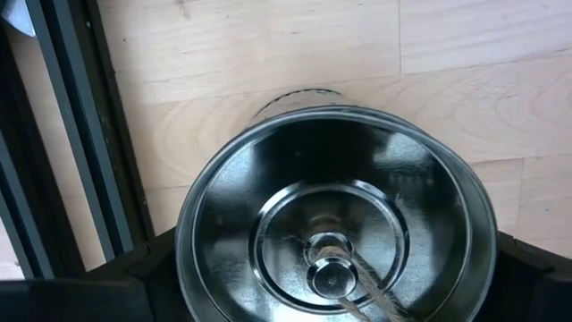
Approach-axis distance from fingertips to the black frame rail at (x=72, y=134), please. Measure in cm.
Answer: 3.9cm along the approach axis.
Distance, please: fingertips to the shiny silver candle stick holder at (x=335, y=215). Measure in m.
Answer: 0.041m from the fingertips.
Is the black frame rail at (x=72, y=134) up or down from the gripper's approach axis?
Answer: Move up.
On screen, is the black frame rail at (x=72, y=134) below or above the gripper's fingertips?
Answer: In the picture, the black frame rail at (x=72, y=134) is above the gripper's fingertips.
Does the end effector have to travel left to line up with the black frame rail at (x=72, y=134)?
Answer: yes
